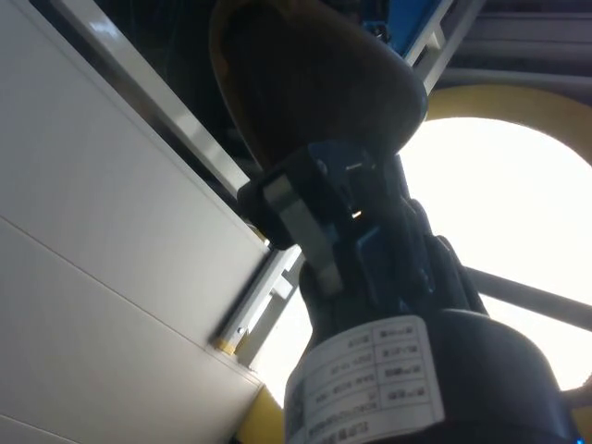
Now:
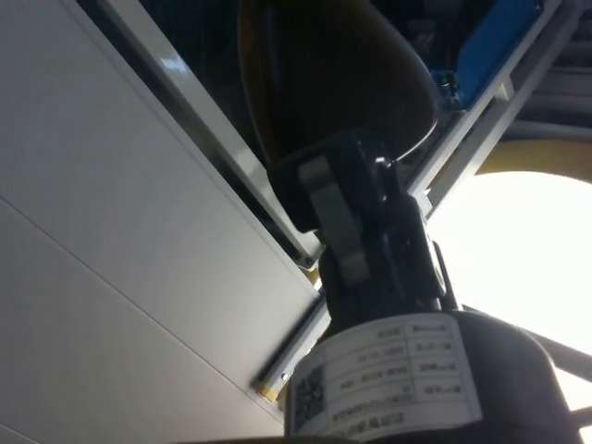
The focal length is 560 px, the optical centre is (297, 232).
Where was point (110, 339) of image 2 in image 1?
[64, 308]
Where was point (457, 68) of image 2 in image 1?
[388, 19]
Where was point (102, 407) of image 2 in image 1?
[63, 375]
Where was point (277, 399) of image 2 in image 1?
[235, 352]
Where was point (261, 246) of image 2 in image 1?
[208, 207]
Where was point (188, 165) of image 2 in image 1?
[127, 130]
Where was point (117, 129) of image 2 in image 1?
[50, 97]
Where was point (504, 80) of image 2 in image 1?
[435, 29]
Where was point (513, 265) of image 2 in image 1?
[451, 207]
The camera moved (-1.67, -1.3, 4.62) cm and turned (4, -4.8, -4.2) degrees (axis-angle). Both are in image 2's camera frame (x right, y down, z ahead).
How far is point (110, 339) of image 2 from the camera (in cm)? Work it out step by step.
In image 1: (64, 308)
Lens distortion: small
Corrected for the turn = (64, 308) rotated by (-4, 4.8, 4.2) degrees = (109, 330)
Shift in y = 330 − 339 = -9 px, too small to triangulate
Depth ≈ 145.9 cm
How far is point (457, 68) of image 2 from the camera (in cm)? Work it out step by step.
In image 1: (388, 19)
Lens distortion: small
Corrected for the turn = (388, 19) rotated by (-4, 4.8, 4.2) degrees = (448, 68)
Shift in x = 448 − 457 = -9 px, too small to triangulate
Depth ≈ 195.8 cm
